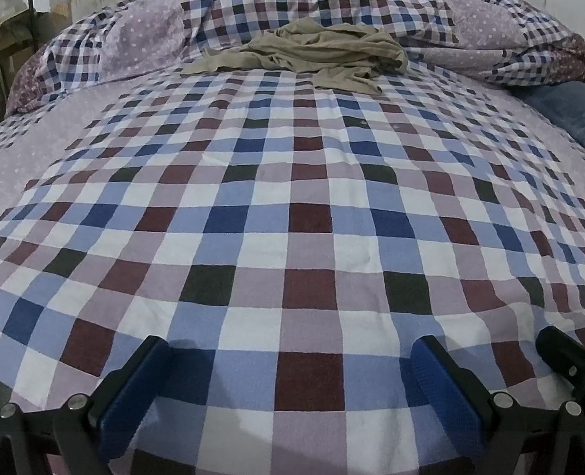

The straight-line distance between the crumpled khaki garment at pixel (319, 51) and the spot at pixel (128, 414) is 19 inches.
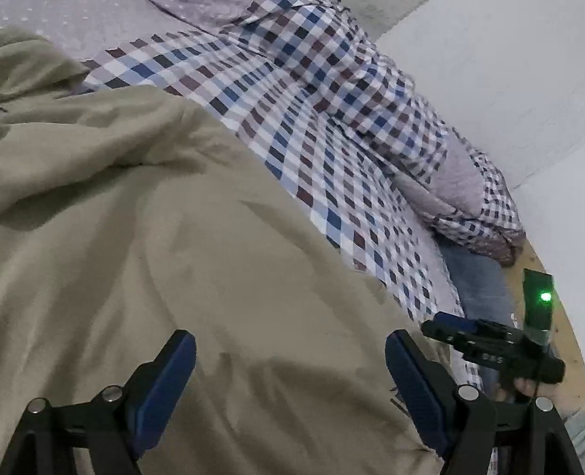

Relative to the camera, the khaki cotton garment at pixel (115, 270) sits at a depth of 5 inches.
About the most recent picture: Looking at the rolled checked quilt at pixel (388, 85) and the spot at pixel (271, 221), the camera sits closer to the spot at pixel (271, 221).
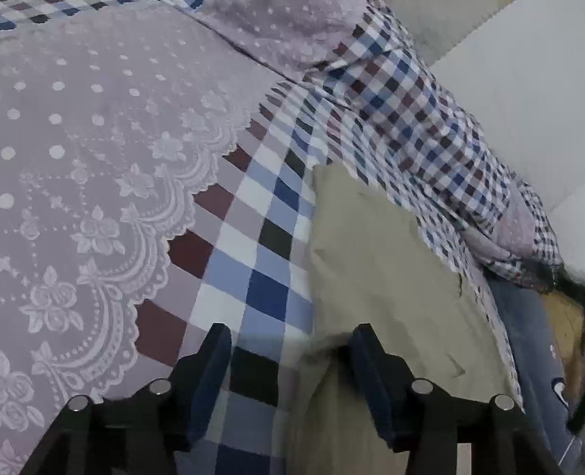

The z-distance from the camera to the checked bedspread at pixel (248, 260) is 6 inches.
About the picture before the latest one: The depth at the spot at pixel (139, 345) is 5 inches.
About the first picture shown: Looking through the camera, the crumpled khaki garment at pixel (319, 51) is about 16 inches away.
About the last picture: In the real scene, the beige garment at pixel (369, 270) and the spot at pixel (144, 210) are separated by 7 inches, point to point.
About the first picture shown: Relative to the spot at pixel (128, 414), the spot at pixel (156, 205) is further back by 5 inches.
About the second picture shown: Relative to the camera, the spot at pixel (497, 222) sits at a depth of 33 inches.
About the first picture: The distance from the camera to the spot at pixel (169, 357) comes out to 4 inches.
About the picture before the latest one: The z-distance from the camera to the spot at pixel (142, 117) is 7 inches.
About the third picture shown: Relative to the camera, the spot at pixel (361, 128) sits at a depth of 20 inches.
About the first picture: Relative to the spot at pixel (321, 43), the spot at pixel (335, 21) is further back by 5 inches.
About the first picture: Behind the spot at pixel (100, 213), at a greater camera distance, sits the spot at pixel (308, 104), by 5 inches.
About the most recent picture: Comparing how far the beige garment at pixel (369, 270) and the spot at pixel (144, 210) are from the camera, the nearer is the spot at pixel (144, 210).
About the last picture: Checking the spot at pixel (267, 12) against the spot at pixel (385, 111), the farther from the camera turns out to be the spot at pixel (385, 111).
